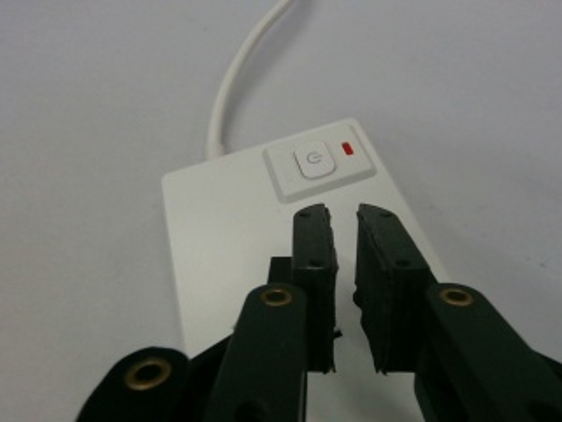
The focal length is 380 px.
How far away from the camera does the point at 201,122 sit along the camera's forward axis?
0.20 metres

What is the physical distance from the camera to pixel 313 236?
0.275 ft

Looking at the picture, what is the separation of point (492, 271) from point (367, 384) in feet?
0.23

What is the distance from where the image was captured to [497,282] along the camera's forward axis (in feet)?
0.45

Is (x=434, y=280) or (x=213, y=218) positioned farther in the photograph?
(x=213, y=218)

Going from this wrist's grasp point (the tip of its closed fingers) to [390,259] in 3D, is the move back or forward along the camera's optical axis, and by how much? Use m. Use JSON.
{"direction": "back", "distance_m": 0.038}

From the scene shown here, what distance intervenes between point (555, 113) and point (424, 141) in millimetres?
67

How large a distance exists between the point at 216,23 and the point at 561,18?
21.1cm

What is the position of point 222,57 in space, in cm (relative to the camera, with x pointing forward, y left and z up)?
(23.3, 3.5, 9.3)

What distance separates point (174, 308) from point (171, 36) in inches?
7.29

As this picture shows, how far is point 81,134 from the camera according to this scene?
21.2 centimetres

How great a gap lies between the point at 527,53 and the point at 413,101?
7.4 centimetres

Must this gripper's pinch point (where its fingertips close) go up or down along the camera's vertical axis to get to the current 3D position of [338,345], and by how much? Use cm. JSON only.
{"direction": "down", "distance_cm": 3.2}

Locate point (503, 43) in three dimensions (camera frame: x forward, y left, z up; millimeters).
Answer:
(206, -126, 95)

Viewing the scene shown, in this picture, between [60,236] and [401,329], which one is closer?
[401,329]

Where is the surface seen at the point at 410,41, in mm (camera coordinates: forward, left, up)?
(218, -76, 99)

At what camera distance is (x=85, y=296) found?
0.16 meters

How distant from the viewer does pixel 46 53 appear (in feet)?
0.85

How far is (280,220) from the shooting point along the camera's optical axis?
0.14 meters

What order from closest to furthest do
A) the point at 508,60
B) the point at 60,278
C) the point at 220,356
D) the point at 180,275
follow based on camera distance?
the point at 220,356
the point at 180,275
the point at 60,278
the point at 508,60

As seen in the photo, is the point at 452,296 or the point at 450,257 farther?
the point at 450,257

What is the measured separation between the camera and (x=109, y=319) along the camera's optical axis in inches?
5.98

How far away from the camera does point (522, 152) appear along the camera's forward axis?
0.542 feet

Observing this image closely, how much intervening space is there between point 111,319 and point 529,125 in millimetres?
202

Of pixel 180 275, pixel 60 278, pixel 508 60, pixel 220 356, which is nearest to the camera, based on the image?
pixel 220 356

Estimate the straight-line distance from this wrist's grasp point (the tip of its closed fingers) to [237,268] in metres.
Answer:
0.04

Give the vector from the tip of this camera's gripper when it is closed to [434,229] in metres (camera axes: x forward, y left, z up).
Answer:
(0.041, -0.046, -0.001)
